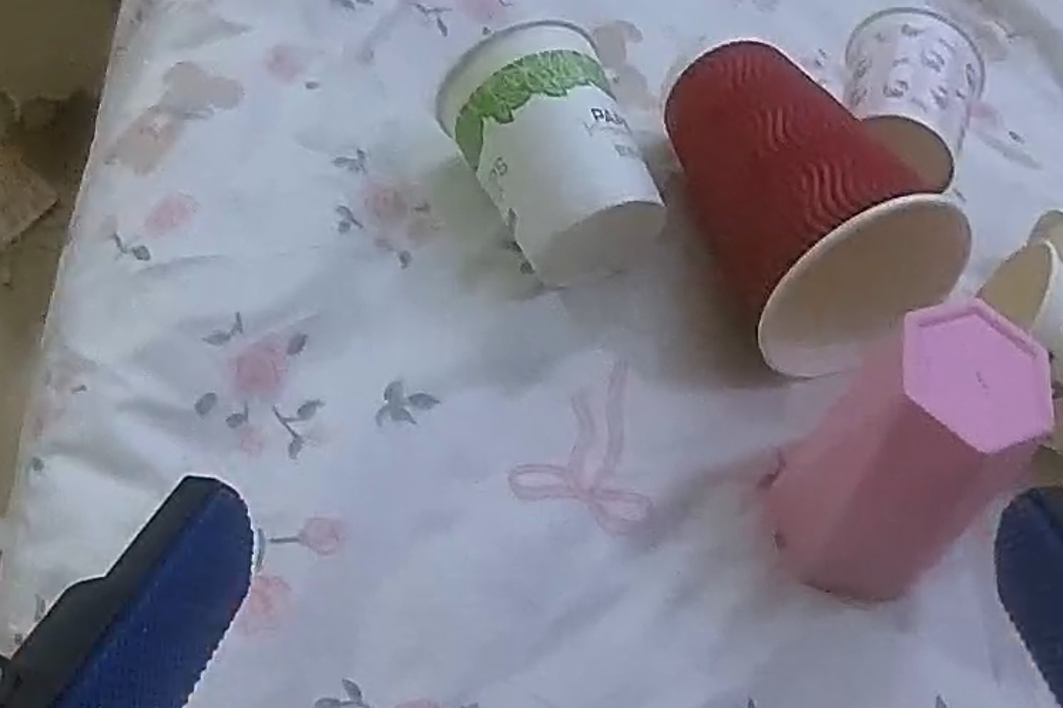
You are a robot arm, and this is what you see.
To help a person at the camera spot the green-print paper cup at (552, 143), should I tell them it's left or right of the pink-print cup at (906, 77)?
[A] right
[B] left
B
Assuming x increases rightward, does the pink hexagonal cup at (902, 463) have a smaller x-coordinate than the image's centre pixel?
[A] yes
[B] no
B
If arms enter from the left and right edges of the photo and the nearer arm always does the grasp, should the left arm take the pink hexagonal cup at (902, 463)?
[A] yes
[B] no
B
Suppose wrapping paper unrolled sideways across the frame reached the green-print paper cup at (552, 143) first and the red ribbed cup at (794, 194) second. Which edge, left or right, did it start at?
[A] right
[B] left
B
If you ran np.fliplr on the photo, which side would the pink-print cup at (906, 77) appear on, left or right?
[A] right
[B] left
B
